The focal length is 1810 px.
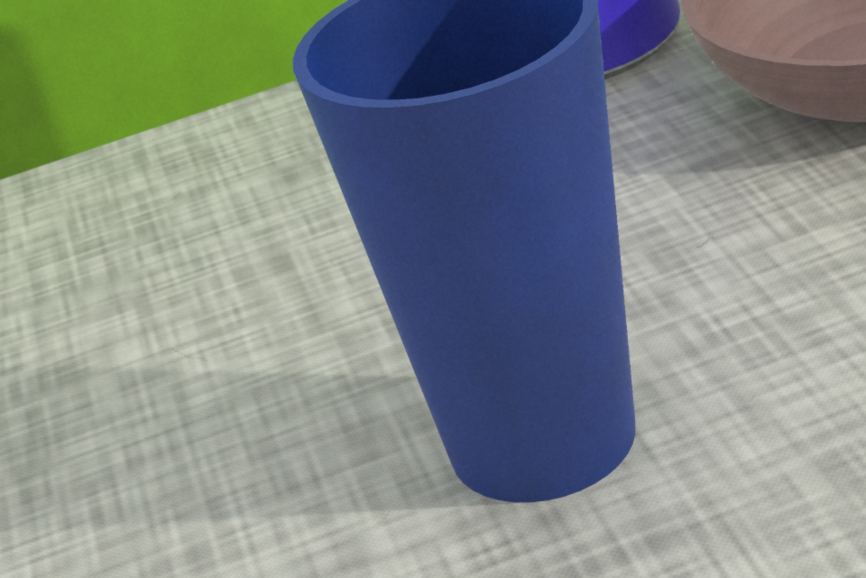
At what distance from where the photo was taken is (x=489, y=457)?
419 millimetres

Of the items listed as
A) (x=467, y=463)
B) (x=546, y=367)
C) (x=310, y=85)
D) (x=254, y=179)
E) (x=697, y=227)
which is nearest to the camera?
(x=310, y=85)

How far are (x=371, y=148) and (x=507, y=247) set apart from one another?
36 mm

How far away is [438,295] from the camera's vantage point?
15.31 inches

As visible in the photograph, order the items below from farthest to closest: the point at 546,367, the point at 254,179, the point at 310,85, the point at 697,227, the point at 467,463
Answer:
the point at 254,179, the point at 697,227, the point at 467,463, the point at 546,367, the point at 310,85

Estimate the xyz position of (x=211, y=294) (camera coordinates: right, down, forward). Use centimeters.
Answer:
(-6.5, 0.2, 53.4)

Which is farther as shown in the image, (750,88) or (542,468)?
(750,88)

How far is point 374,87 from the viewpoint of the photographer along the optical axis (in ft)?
1.351

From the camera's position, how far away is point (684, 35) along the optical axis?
0.603 meters

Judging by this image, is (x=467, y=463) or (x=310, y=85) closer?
(x=310, y=85)

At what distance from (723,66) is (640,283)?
0.249 ft

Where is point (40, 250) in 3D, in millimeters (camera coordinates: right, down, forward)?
(-126, -12, 579)

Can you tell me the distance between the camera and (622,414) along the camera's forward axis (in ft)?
1.391

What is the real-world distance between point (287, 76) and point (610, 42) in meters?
0.310

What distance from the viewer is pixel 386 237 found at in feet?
1.265

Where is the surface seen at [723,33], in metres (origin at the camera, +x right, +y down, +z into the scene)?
(0.090, -0.079, 0.558)

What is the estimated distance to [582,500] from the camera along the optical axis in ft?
1.383

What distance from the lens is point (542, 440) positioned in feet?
1.353

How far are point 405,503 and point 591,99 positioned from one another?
0.378 ft

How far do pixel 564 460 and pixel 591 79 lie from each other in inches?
3.68

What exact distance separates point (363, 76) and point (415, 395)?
3.85 inches

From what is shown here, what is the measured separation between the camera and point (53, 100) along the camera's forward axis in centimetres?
83.4
